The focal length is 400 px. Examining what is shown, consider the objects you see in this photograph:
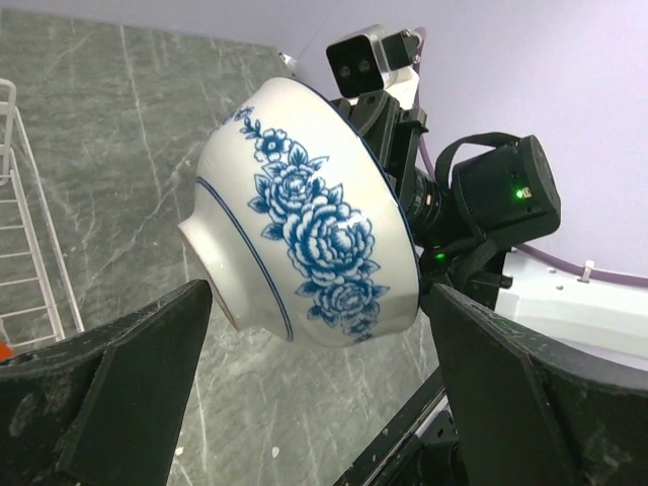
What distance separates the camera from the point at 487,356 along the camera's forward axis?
10.0 cm

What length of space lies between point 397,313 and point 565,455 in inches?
2.65

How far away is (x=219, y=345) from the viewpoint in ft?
1.492

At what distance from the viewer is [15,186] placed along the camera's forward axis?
14.32 inches

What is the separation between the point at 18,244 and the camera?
1.250 ft

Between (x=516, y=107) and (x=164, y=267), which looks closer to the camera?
(x=164, y=267)

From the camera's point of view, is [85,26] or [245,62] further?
[245,62]

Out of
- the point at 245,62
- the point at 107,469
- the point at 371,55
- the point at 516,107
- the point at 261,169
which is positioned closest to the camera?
the point at 107,469

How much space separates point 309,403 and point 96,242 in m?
0.309

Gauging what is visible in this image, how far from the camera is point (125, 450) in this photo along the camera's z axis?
8.9 cm

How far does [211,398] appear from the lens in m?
0.422

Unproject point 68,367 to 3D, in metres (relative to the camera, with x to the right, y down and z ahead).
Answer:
(-0.047, 0.022, 0.073)

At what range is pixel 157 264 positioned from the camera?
455 millimetres

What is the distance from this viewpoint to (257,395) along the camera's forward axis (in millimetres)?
455

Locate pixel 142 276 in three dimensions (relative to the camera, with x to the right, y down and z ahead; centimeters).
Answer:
(-20.0, 3.5, 43.9)

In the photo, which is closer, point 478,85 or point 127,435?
point 127,435

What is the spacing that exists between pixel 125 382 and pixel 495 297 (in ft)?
0.936

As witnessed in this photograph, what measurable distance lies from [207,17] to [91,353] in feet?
2.403

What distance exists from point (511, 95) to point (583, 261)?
0.284 meters

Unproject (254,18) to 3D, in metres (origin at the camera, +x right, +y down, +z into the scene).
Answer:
(-0.126, -0.419, 0.726)

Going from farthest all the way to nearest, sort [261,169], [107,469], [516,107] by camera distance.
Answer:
[516,107] → [261,169] → [107,469]

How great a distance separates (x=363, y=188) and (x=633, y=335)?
27.9 cm

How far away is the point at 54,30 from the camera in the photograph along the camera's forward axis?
20.37 inches
